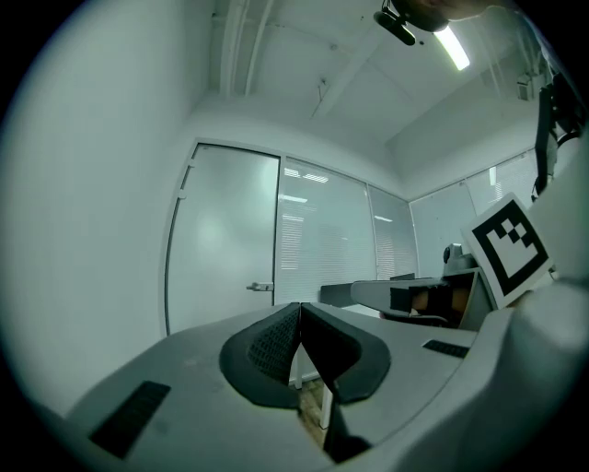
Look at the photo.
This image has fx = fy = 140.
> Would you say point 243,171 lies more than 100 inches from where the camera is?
no
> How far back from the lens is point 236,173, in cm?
Somewhere near 120.1 centimeters.
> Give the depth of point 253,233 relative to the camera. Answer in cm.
The camera is 117.3 centimeters from point 253,233.
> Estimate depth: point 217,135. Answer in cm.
116.7 centimeters or so.
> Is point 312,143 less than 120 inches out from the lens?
yes
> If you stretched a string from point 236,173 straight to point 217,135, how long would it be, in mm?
Approximately 545 millimeters.
